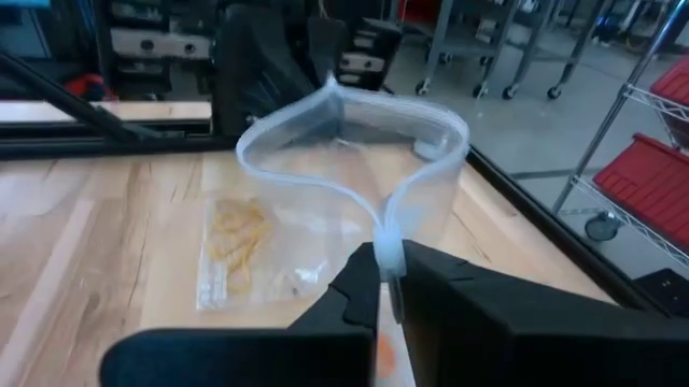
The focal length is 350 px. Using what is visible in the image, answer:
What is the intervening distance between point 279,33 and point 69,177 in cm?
38.6

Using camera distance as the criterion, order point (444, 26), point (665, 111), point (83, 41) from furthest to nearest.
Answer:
point (444, 26) > point (83, 41) > point (665, 111)

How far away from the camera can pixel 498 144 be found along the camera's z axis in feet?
7.71

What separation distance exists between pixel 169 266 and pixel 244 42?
238 mm

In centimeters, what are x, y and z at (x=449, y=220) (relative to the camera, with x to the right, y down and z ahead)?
(12.9, 3.1, 43.6)

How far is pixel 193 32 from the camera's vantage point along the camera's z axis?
0.607 ft

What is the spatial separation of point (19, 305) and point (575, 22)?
468.3cm

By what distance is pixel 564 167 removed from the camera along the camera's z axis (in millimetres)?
2188

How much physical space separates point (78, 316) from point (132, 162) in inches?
9.40

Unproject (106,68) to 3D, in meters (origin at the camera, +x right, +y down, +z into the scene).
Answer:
(-0.120, -0.064, 0.173)

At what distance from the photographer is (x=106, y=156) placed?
1.522ft

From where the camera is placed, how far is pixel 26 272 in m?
0.31

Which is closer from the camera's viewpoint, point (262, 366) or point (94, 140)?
point (262, 366)

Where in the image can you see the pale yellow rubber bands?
(239, 239)

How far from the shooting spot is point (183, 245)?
0.35 meters

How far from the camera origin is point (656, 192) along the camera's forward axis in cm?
106.8

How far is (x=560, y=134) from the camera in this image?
2613mm
